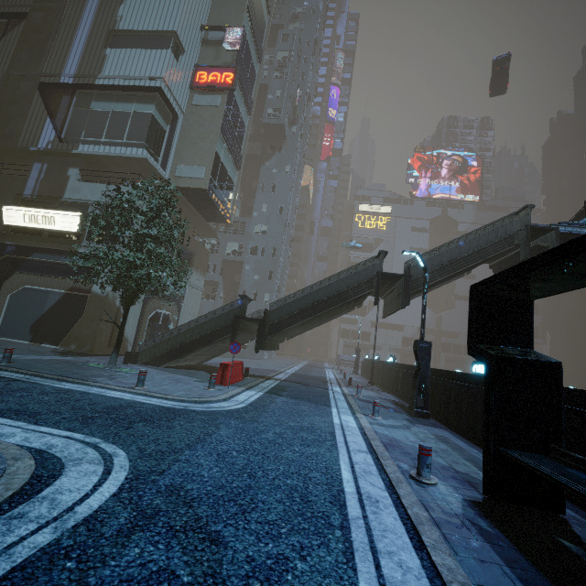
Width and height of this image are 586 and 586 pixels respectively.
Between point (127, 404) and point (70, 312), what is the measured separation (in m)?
12.8

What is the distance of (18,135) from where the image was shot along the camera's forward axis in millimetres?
19500

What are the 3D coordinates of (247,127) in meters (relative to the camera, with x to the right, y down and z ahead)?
(-4.36, -15.91, 28.20)

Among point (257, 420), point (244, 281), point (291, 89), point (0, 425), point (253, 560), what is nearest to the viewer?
point (253, 560)

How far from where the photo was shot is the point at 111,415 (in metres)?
6.36

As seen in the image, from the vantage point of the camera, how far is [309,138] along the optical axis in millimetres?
72375

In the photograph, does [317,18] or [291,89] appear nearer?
[291,89]

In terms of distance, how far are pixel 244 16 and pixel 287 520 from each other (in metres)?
33.8

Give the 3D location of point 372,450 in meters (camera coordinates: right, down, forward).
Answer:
(1.81, 3.58, 6.69)

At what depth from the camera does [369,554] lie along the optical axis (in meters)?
3.07

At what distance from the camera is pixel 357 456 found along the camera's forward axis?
6039 mm

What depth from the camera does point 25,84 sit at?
20.3 metres

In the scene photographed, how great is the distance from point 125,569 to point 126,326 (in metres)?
18.5

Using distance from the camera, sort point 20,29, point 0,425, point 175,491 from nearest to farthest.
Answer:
1. point 175,491
2. point 0,425
3. point 20,29

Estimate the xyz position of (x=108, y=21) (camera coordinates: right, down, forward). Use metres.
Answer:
(-13.06, -19.21, 20.73)

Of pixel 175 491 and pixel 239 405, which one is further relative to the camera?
pixel 239 405

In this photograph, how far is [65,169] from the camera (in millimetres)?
18719

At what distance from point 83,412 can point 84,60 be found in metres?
25.2

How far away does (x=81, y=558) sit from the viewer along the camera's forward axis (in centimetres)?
248

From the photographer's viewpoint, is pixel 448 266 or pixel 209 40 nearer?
pixel 448 266

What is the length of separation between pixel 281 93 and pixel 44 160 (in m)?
30.4

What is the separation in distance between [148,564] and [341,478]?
10.4ft

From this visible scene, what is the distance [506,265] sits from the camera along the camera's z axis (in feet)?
56.4
